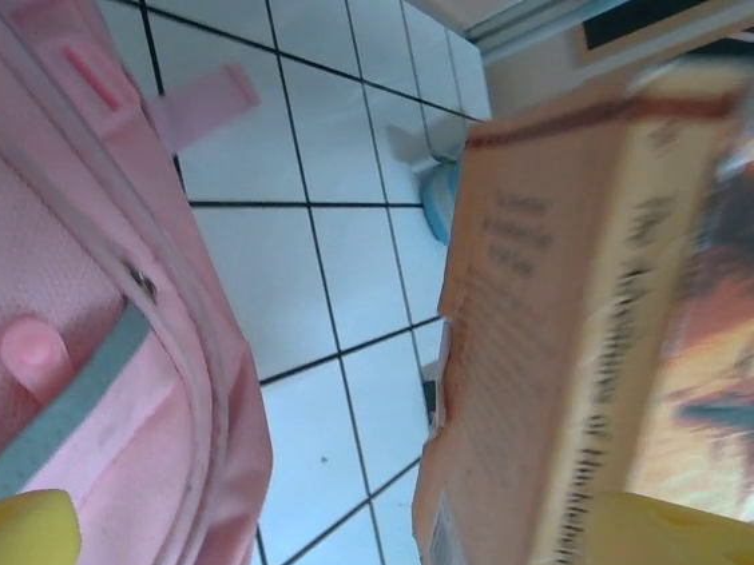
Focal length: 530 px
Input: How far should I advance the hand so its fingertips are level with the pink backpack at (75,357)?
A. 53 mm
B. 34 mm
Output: A
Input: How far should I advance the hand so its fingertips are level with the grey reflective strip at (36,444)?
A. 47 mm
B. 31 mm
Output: B
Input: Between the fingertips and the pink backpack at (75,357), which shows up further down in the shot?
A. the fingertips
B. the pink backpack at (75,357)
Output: A
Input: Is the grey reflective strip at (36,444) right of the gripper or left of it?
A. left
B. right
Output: A
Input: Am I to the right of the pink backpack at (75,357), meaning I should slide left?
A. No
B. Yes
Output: B
